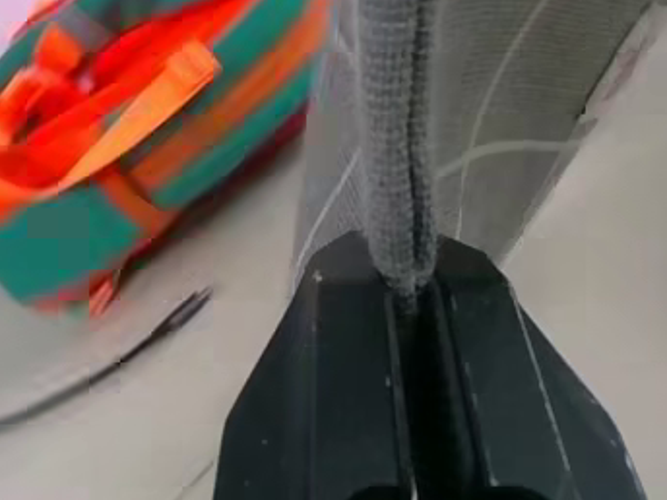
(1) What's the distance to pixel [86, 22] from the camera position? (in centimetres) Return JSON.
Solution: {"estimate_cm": 42.1}
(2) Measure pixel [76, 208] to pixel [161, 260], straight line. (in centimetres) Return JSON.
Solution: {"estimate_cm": 7.9}
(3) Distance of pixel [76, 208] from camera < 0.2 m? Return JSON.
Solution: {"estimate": false}
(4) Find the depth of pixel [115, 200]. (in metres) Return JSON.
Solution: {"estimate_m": 0.390}
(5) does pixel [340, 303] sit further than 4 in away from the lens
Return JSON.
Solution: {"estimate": false}
